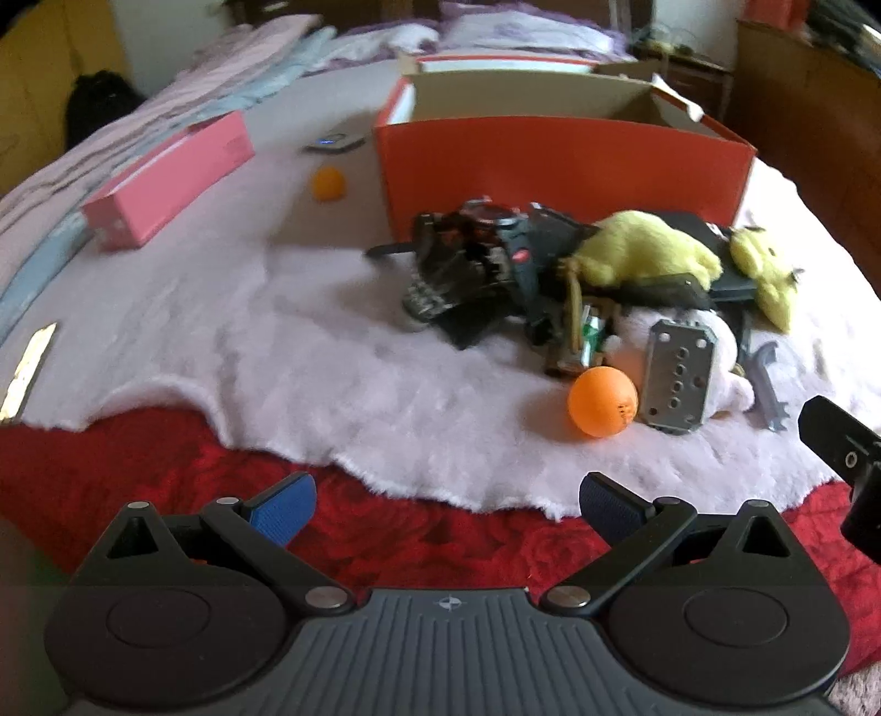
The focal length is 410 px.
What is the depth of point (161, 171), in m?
0.43
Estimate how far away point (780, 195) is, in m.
0.40
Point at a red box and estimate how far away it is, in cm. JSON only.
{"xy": [567, 137], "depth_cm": 27.2}
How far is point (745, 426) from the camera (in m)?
0.23
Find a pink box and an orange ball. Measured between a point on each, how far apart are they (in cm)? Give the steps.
Pink box: pixel (126, 212), depth ≈ 40.4 cm
Orange ball: pixel (604, 399), depth ≈ 22.4 cm
Offset across the image ≈ 58.5 cm
Depth offset = 40.4 − 22.4 = 18.0 cm
Total distance = √(offset across the image² + depth offset²) = √(58.5² + 18.0²) = 61.2 cm
